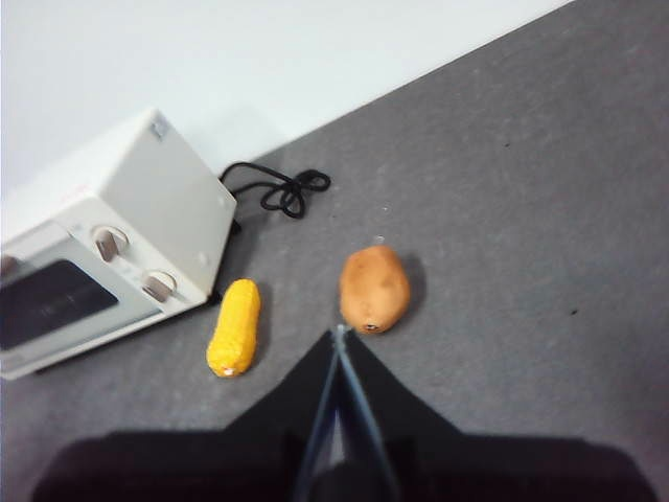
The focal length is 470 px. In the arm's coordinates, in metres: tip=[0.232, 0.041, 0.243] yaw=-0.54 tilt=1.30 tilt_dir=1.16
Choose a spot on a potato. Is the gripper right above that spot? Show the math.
Potato: at (374, 289)
Going straight down, the gripper lands: below the picture
Error right in the picture ≈ -0.049 m
Error up in the picture ≈ 0.208 m
Picture right, in the arm's axes = (cos(yaw), sin(yaw)) = (cos(-0.54), sin(-0.54)) = (0.858, -0.514)
Picture up, in the arm's axes = (-sin(yaw), cos(yaw)) = (0.514, 0.858)
Move = error right × picture right + error up × picture up = -0.049 × (0.858, -0.514) + 0.208 × (0.514, 0.858) = (0.065, 0.204) m
Target = tip + move = (0.232, 0.041) + (0.065, 0.204) = (0.297, 0.245) m
Distance to move = √(0.065² + 0.204²) = 0.214 m
Lined up (within 0.02 m)? 0.214 ≥ 0.02, so no
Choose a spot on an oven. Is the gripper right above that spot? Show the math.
Oven: at (115, 241)
Going straight down, the gripper lands: below the picture
Error right in the picture ≈ -0.301 m
Error up in the picture ≈ 0.307 m
Picture right, in the arm's axes = (cos(yaw), sin(yaw)) = (cos(-0.54), sin(-0.54)) = (0.858, -0.514)
Picture up, in the arm's axes = (-sin(yaw), cos(yaw)) = (0.514, 0.858)
Move = error right × picture right + error up × picture up = -0.301 × (0.858, -0.514) + 0.307 × (0.514, 0.858) = (-0.100, 0.418) m
Target = tip + move = (0.232, 0.041) + (-0.100, 0.418) = (0.132, 0.459) m
Distance to move = √((-0.100)² + 0.418²) = 0.430 m
Lined up (within 0.02 m)? 0.430 ≥ 0.02, so no
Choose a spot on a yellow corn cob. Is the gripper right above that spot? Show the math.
Yellow corn cob: at (234, 326)
Going straight down, the gripper lands: below the picture
Error right in the picture ≈ -0.212 m
Error up in the picture ≈ 0.244 m
Picture right, in the arm's axes = (cos(yaw), sin(yaw)) = (cos(-0.54), sin(-0.54)) = (0.858, -0.514)
Picture up, in the arm's axes = (-sin(yaw), cos(yaw)) = (0.514, 0.858)
Move = error right × picture right + error up × picture up = -0.212 × (0.858, -0.514) + 0.244 × (0.514, 0.858) = (-0.056, 0.318) m
Target = tip + move = (0.232, 0.041) + (-0.056, 0.318) = (0.176, 0.359) m
Distance to move = √((-0.056)² + 0.318²) = 0.323 m
Lined up (within 0.02 m)? 0.323 ≥ 0.02, so no
